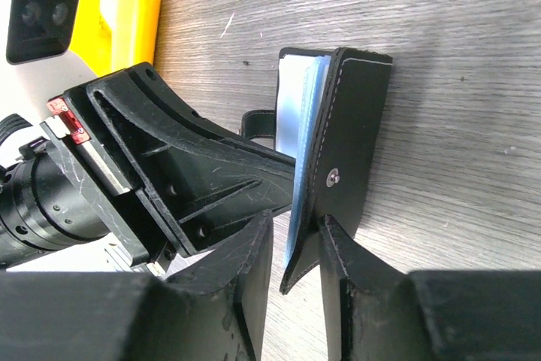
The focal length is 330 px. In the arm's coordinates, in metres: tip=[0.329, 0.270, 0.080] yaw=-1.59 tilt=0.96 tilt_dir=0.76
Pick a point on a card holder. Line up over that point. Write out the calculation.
Card holder: pixel (336, 146)
Where the gripper would land: (356, 196)
Offset right in the image ≈ 0.016 m, ignoring height (the point only appears left of the landing spot because of the viewpoint)
Offset up in the image ≈ 0.034 m
Image right, in the arm's axes = (cos(yaw), sin(yaw)) = (cos(-1.59), sin(-1.59)) = (-0.019, -1.000)
Image up, in the arm's axes = (-sin(yaw), cos(yaw)) = (1.000, -0.019)
Move = offset right · image right + offset up · image up = 0.016 · (-0.019, -1.000) + 0.034 · (1.000, -0.019) = (0.034, -0.017) m
New position = tip + move = (0.329, 0.270) + (0.034, -0.017) = (0.363, 0.253) m
Length of the move = √(0.034² + (-0.017)²) = 0.038 m
Lined up already (within 0.02 m)? 0.038 ≥ 0.02, so no
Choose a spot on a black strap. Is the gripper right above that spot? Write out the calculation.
Black strap: pixel (258, 119)
Where the gripper would land: (356, 196)
Offset right in the image ≈ -0.086 m
Offset up in the image ≈ 0.038 m
Image right, in the arm's axes = (cos(yaw), sin(yaw)) = (cos(-1.59), sin(-1.59)) = (-0.019, -1.000)
Image up, in the arm's axes = (-sin(yaw), cos(yaw)) = (1.000, -0.019)
Move = offset right · image right + offset up · image up = -0.086 · (-0.019, -1.000) + 0.038 · (1.000, -0.019) = (0.040, 0.085) m
New position = tip + move = (0.329, 0.270) + (0.040, 0.085) = (0.369, 0.355) m
Length of the move = √(0.040² + 0.085²) = 0.094 m
Lined up (within 0.02 m)? 0.094 ≥ 0.02, so no
